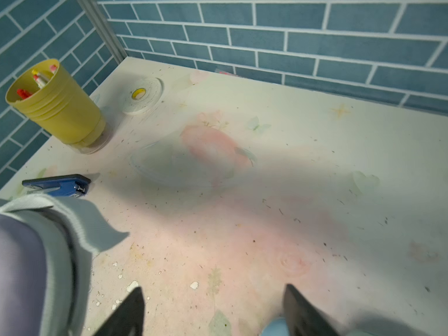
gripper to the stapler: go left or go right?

Left.

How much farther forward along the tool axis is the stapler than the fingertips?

299 millimetres.

